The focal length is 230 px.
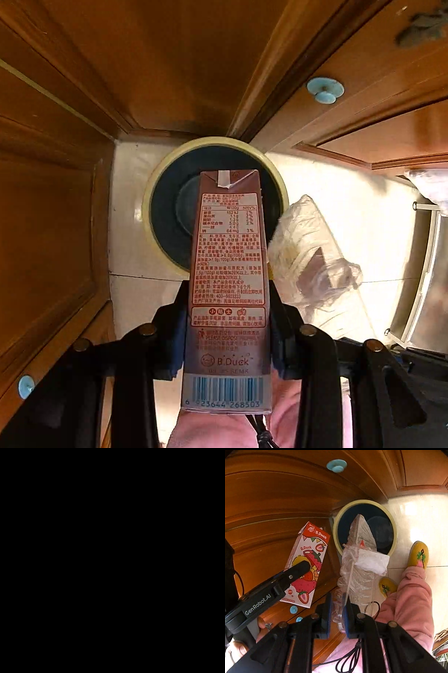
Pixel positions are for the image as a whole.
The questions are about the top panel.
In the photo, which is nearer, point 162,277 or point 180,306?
point 180,306

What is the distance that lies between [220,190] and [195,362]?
0.308ft

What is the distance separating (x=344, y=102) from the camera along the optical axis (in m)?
0.203

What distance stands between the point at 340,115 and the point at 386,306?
83.9cm

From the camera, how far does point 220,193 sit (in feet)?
0.430

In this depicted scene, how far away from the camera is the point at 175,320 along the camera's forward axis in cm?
8.5

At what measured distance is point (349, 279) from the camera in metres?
0.139

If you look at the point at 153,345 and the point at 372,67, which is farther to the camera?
the point at 372,67

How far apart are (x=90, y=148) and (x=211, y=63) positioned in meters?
0.344

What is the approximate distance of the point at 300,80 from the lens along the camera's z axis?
6.96 inches

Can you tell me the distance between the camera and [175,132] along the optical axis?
433mm

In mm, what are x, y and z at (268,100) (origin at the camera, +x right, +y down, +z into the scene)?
(54, -149, 242)

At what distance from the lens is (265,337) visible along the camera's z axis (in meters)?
0.088

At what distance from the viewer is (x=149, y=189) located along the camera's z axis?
1.101 feet

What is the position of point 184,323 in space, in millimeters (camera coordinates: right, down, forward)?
(-17, 43, 90)

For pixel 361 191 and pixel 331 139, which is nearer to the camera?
pixel 331 139

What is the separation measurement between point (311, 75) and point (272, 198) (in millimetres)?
230
